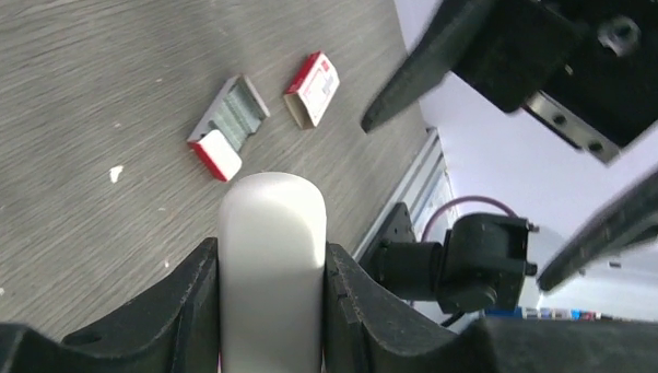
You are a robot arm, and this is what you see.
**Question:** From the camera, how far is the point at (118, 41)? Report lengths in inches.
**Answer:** 10.1 inches.

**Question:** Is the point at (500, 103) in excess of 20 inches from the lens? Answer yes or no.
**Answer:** No.

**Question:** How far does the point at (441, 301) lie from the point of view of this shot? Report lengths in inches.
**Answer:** 18.1 inches.

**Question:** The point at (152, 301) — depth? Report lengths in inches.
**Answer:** 3.5 inches.

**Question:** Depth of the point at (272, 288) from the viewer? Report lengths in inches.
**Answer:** 4.6 inches.

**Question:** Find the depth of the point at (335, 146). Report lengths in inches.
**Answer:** 18.6 inches.

